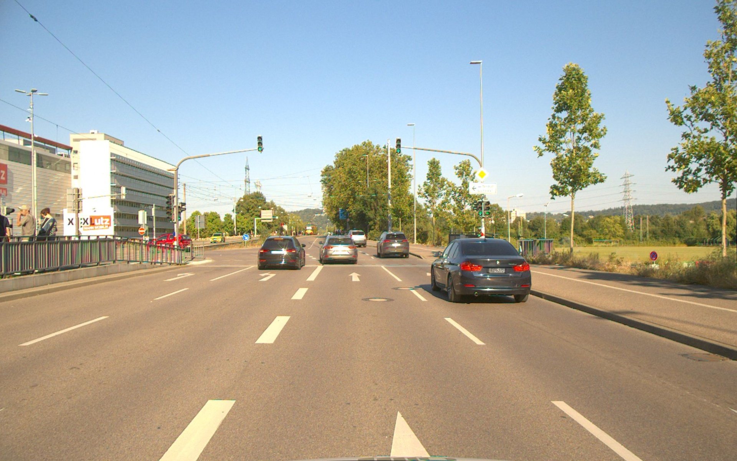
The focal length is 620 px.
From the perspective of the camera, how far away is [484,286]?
13024mm

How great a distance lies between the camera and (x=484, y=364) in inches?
291

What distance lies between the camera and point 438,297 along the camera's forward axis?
1582cm

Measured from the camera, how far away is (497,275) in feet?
43.0

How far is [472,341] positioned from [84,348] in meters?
5.41

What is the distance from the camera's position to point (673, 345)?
8657mm

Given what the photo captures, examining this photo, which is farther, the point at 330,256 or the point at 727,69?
the point at 330,256

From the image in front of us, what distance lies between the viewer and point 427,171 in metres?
63.0

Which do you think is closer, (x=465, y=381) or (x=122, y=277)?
(x=465, y=381)

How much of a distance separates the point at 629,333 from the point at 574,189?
64.6 ft

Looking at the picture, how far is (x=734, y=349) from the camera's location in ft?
26.1

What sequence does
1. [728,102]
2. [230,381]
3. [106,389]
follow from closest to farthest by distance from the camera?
[106,389], [230,381], [728,102]

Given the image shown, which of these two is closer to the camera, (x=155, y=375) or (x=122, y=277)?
(x=155, y=375)

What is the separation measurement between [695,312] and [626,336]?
224 centimetres

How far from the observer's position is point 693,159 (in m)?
17.1

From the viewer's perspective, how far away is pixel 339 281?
815 inches

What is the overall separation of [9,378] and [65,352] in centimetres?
150

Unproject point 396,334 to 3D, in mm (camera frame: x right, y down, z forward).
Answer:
(345, 1593, 9675)

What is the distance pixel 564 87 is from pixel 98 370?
84.7ft

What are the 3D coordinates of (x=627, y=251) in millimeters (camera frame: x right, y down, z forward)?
(8537, 811, 20940)

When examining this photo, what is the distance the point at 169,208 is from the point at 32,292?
19.2 metres

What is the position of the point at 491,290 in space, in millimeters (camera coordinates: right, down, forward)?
(2428, 1264, 12881)

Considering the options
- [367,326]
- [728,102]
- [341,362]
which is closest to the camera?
[341,362]
